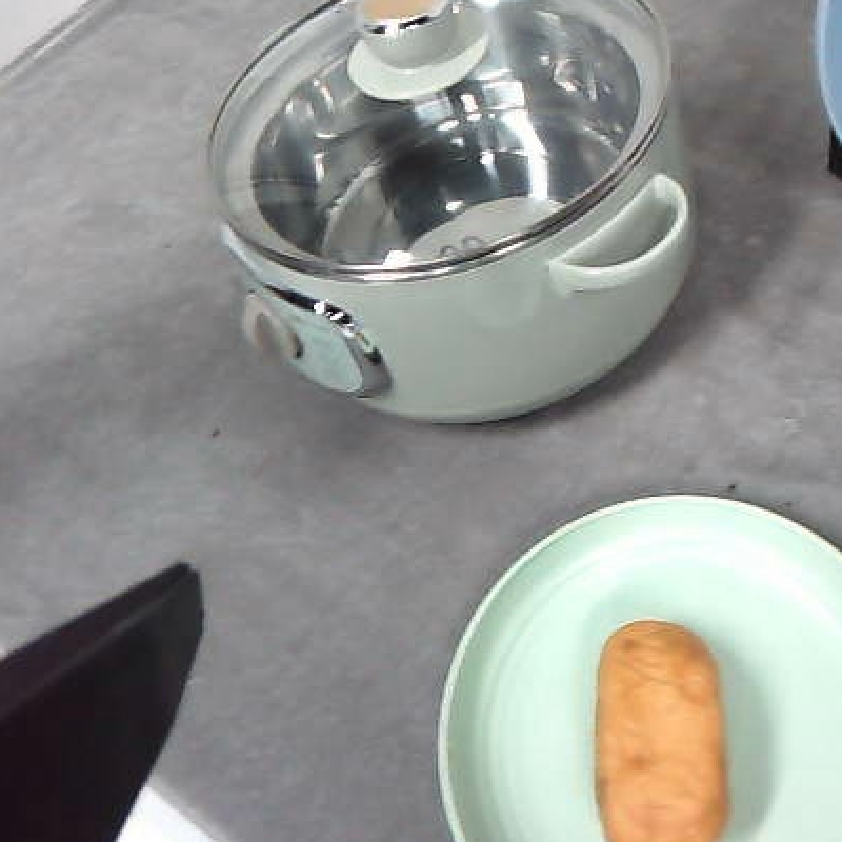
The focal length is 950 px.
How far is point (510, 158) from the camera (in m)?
0.589
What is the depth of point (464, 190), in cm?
60.1
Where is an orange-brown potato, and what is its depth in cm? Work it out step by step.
Position in the image: (662, 718)
Opposite edges: (596, 744), (723, 744)
Span in pixels = 723 − 596 = 127 px
True span ≈ 4.7 cm
Depth = focal length × true span / span in pixels = 950 × 4.7 / 127 = 35.2 cm
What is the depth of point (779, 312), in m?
0.532
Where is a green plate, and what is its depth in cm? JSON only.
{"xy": [834, 760], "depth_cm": 38.5}
